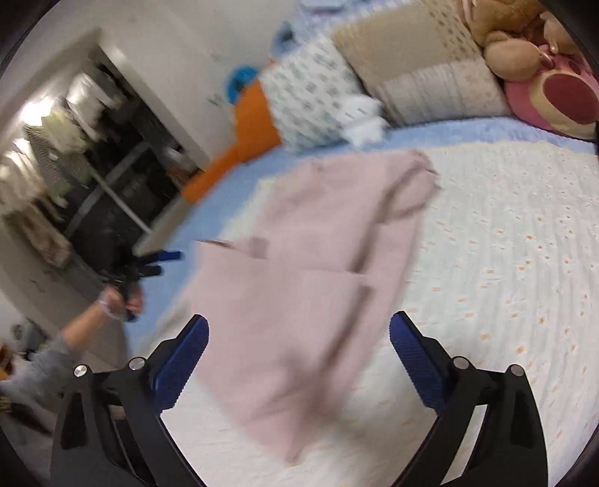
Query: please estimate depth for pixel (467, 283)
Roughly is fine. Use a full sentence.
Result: Along the camera's viewing axis, pixel (467, 283) is 20 cm out.
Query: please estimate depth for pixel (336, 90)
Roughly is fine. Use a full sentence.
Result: Along the camera's viewing axis, pixel (336, 90) is 58 cm out.
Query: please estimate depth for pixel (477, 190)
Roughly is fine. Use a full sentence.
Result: Along the camera's viewing axis, pixel (477, 190) is 27 cm out.
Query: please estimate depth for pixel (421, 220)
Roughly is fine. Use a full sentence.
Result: Along the camera's viewing axis, pixel (421, 220) is 29 cm out.
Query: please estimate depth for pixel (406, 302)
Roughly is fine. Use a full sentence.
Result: Along the camera's viewing axis, pixel (406, 302) is 23 cm out.
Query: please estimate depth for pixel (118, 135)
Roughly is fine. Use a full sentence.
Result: Along the camera's viewing axis, pixel (118, 135) is 156 cm out.
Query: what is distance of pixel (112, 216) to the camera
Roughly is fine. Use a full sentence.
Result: Pixel (112, 216) sits 214 cm from the camera.
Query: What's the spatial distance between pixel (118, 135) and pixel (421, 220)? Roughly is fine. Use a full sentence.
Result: The direct distance between pixel (118, 135) and pixel (421, 220) works out to 258 cm.
